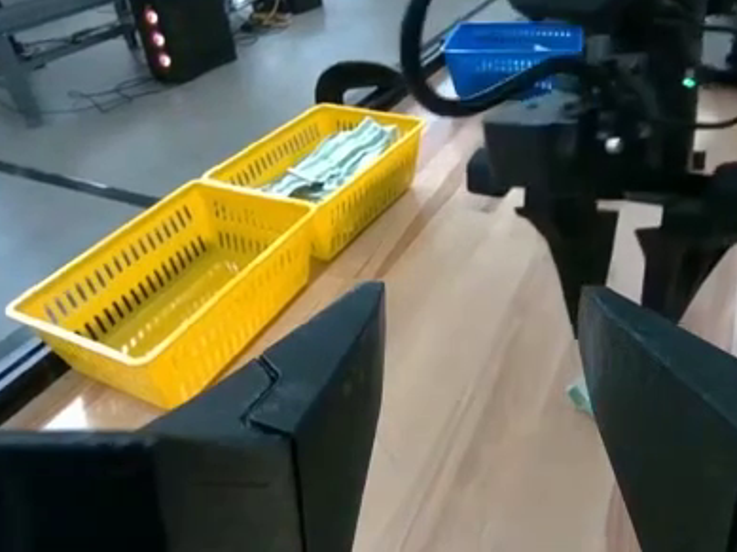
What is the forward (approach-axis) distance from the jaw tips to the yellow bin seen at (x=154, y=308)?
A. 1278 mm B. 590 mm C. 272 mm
C.

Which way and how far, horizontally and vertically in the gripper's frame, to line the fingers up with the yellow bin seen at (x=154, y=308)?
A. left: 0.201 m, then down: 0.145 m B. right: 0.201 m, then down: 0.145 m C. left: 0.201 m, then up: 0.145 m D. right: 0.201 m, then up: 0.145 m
A.

